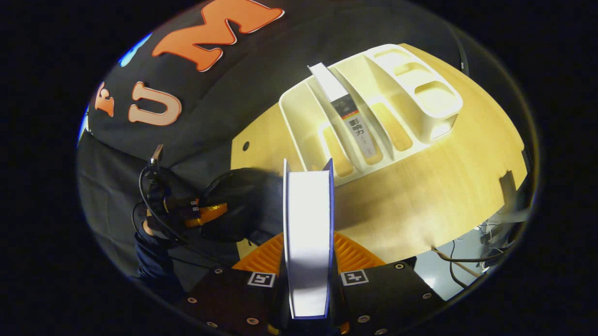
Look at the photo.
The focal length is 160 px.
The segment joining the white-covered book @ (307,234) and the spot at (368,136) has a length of 23.8 cm.
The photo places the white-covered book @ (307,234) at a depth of 9.6 cm.
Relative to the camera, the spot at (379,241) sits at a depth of 29.5 cm.
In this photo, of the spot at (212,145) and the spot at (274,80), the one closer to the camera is the spot at (274,80).
